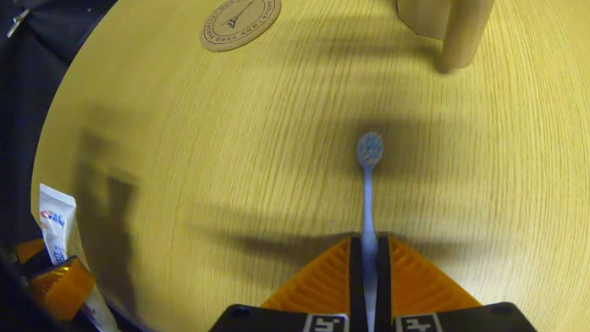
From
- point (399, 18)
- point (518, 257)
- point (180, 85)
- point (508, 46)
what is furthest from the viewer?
point (180, 85)

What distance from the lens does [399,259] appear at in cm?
11.5

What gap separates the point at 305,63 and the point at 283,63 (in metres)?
0.019

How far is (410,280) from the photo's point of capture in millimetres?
96

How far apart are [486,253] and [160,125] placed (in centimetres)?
28.1

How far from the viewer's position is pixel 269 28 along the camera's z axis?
0.726 feet

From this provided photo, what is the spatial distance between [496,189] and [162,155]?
0.257m

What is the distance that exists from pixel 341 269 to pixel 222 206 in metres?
0.108

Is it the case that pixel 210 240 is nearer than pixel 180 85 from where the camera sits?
Yes

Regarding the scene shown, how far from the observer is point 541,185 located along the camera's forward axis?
118mm

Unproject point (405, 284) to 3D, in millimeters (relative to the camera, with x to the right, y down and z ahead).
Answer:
(40, 56, 95)

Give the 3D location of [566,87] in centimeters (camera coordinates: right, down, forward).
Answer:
(19.7, -5.9, 11.7)

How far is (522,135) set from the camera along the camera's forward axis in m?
0.128

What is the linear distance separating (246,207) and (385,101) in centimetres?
12.4

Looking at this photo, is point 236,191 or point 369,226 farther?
point 236,191

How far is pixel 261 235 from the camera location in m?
0.176

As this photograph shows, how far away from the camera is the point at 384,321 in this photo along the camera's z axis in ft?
0.237

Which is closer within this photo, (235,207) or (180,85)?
(235,207)

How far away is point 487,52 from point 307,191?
0.573 ft

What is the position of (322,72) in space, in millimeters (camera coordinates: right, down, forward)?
(19, -78, 189)

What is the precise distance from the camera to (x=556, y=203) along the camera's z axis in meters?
0.110

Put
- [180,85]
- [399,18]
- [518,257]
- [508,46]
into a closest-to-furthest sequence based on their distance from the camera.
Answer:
1. [518,257]
2. [508,46]
3. [399,18]
4. [180,85]

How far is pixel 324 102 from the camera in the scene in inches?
7.17
